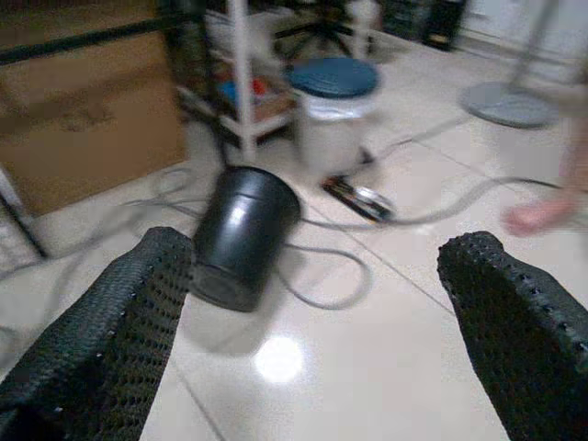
Query: As seen in the photo, which lies farther from the camera: the black bin located at (241, 236) or the spot at pixel (147, 238)?
Result: the black bin located at (241, 236)
Query: If you measured straight from the spot at pixel (147, 238) to the spot at pixel (204, 366) with a ruler, what would you get? A rough figure will do.
Result: approximately 75 cm
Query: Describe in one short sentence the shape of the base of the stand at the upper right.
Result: The base of the stand is a flat, round disc.
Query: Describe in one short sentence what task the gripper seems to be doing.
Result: The open gripper seems to be approaching the black bin on the floor to pick it up.
Query: What distance separates the black bin located at (241, 236) from the spot at pixel (237, 39)? A rough figure will do.
Result: approximately 55 cm
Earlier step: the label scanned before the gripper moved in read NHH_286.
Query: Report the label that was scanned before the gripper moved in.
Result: NHH_286
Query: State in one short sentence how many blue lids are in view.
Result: There is one blue lid in view.
Query: What's the distance between the spot at pixel (374, 209) and the spot at pixel (313, 333)? A rough figure will do.
Result: approximately 41 cm
